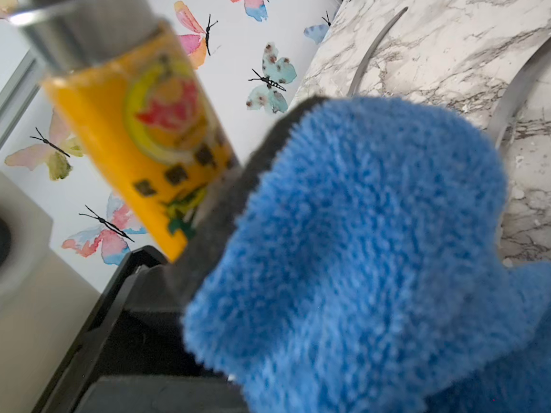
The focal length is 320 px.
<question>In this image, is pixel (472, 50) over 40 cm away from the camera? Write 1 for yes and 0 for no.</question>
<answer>0</answer>
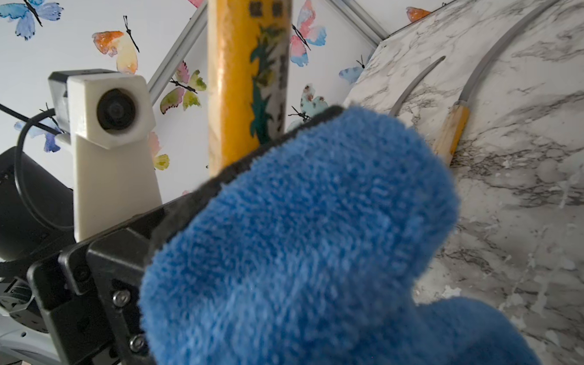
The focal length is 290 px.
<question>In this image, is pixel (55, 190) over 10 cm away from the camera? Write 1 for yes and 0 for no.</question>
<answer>1</answer>
